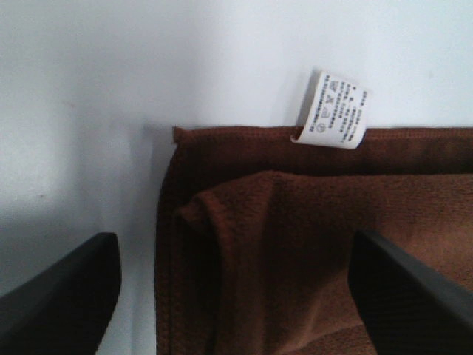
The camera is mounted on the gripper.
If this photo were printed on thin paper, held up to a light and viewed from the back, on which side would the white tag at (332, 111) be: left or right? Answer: Left
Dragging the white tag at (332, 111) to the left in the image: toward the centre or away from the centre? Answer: Toward the centre
